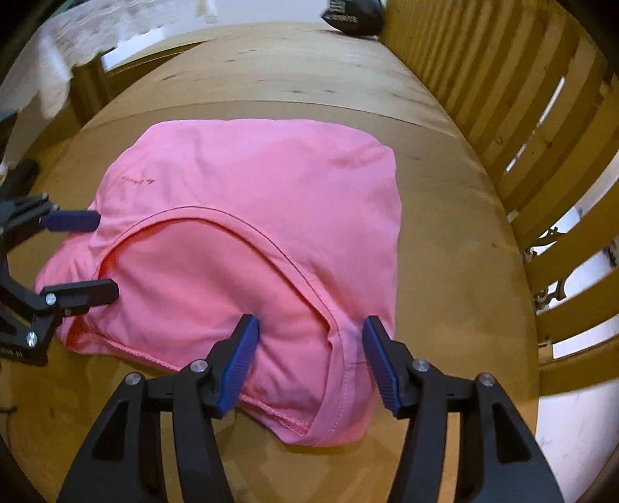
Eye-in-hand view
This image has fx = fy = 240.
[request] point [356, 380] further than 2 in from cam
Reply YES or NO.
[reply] YES
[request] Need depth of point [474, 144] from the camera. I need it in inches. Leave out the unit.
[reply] 9.7
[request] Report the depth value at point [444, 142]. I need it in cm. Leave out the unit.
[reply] 24.3
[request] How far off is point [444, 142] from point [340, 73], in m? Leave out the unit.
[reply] 0.233
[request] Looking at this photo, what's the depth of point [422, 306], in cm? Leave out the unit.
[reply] 13.8
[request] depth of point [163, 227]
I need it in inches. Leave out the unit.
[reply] 4.9
